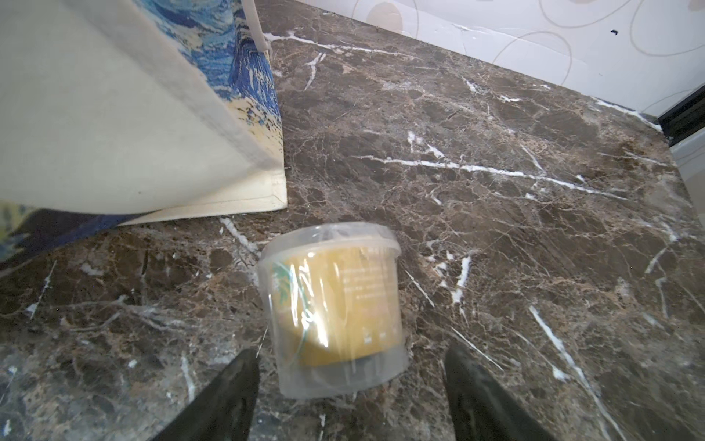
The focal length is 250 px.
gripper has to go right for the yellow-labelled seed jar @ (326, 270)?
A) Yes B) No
B
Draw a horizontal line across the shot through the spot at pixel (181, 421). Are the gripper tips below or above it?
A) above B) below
A
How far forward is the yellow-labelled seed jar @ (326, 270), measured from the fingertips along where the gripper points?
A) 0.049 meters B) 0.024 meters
B
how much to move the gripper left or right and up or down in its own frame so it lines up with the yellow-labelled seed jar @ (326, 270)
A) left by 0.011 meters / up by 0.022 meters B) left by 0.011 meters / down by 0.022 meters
A
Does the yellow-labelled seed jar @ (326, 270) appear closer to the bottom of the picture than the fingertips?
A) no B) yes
A
